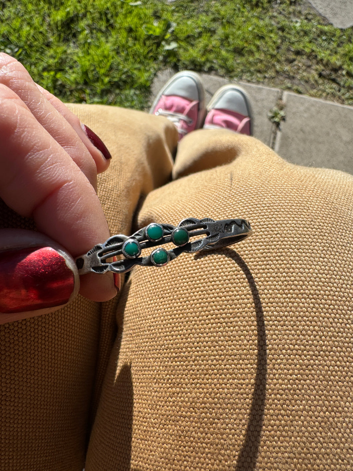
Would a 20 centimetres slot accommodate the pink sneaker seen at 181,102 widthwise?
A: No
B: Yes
B
